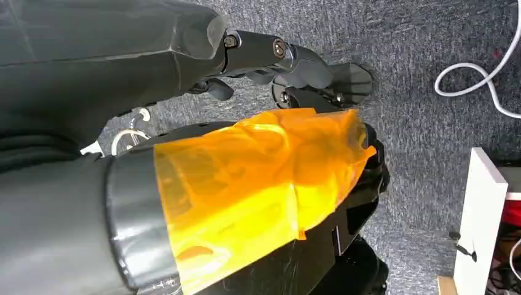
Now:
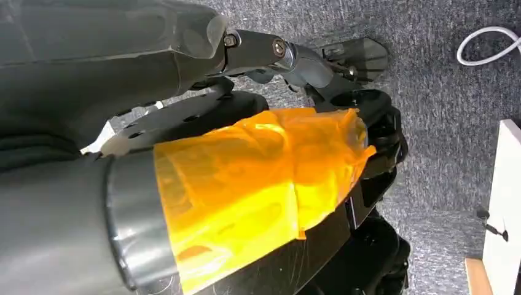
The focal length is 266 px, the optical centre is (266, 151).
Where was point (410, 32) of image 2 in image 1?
[393, 61]
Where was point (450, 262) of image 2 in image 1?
[424, 279]
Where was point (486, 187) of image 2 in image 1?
[458, 209]
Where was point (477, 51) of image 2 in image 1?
[452, 84]
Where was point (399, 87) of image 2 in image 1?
[381, 111]
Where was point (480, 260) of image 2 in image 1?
[451, 278]
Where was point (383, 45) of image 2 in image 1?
[368, 71]
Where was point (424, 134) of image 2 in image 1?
[403, 157]
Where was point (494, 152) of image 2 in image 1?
[465, 176]
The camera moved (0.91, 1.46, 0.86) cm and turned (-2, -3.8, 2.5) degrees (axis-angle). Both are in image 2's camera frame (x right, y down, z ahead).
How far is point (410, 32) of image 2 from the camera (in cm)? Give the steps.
Match in image 1: (393, 61)
Lens distortion: small
Without the rotation = (393, 61) rotated by (2, 3.8, -2.5) degrees = (413, 41)
Disparity in y = 41 - 32 = 9 px, too small to triangulate
Estimated depth ≈ 49.0 cm
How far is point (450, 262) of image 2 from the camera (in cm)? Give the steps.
Match in image 1: (424, 279)
Lens distortion: small
Without the rotation = (424, 279) rotated by (2, 3.8, -2.5) degrees = (452, 265)
Disparity in y = 265 - 262 = 3 px, too small to triangulate
Estimated depth ≈ 71.6 cm
